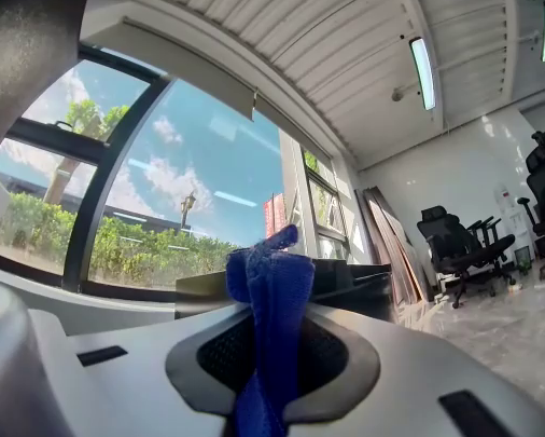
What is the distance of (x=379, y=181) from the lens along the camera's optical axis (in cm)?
300.5

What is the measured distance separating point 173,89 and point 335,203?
2.54 meters

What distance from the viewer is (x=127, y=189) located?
71.3 cm

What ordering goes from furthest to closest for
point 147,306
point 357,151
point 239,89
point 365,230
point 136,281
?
point 357,151 → point 365,230 → point 239,89 → point 136,281 → point 147,306

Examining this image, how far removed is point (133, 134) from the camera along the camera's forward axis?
0.70 meters

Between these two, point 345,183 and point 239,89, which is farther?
point 345,183

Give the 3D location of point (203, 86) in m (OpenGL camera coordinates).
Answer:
(-0.592, 1.116, -1.110)

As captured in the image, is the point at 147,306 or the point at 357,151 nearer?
the point at 147,306

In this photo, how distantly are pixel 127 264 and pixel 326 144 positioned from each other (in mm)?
2924

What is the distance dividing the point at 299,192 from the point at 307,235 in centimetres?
53.5

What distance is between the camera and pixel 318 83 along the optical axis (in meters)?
1.87

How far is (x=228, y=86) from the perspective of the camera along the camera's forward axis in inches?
53.89

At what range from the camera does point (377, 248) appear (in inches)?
80.65

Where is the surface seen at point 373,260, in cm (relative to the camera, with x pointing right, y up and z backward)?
(139.6, -58.1, -200.4)

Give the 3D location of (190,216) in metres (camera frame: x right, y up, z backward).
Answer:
(-0.520, 0.015, -0.968)

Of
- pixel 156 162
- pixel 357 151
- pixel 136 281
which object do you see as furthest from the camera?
pixel 357 151

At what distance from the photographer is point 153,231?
0.78m

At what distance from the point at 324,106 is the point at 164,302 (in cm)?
297.6

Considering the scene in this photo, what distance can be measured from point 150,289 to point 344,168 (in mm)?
2931

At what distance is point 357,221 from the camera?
2.25m

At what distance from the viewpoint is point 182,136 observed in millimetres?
1047

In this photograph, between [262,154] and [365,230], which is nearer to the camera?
[262,154]

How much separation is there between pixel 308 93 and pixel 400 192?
2448mm
